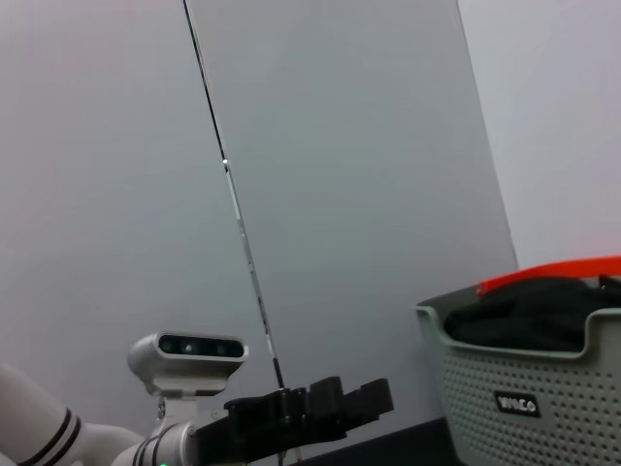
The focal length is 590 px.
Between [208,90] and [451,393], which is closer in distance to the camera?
[451,393]

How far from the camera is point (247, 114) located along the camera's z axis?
81.6cm

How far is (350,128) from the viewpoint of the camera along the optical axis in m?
0.846

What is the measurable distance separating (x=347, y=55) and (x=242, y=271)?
345 millimetres

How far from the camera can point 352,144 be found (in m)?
0.845

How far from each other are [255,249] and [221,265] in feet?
0.167

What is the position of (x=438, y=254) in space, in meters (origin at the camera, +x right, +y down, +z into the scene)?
(0.177, 0.029, 0.861)

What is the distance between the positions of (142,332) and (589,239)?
59.2cm

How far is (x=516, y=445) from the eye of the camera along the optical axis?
1.833 ft

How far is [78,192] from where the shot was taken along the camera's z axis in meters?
0.762

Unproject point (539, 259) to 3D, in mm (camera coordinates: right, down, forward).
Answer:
(324, 36, 861)

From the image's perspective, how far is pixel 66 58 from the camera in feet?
2.534

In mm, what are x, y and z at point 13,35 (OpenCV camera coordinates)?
(-391, -257, 763)

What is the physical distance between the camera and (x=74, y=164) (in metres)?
0.764

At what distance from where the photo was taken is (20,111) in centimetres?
75.8

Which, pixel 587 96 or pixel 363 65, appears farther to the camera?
pixel 363 65

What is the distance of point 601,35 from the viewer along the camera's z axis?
2.270 ft

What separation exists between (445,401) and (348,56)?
49.1 cm

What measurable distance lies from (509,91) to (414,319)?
14.00 inches

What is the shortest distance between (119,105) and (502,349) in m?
0.565

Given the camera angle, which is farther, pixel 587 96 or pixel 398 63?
pixel 398 63
